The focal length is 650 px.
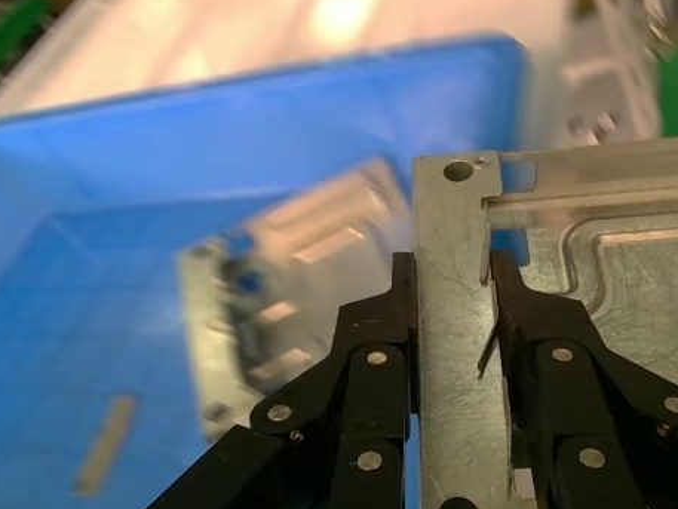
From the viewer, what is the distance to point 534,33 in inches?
14.76

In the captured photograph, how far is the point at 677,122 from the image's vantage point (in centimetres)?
62.0

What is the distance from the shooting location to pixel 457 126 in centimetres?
29.8

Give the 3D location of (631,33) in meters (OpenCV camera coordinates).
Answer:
(0.292, -0.221, 0.616)

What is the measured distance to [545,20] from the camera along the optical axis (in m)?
0.379

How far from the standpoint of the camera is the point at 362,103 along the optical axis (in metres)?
0.308

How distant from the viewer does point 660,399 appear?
10.3 centimetres

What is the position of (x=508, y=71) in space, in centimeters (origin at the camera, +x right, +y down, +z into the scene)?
(6.9, -7.5, 25.8)

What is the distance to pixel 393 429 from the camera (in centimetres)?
10.3

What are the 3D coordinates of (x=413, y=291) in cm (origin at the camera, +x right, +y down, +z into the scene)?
(1.7, 0.8, 14.5)

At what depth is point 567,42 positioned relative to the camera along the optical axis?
14.17 inches

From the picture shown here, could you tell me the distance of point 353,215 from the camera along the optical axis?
310mm
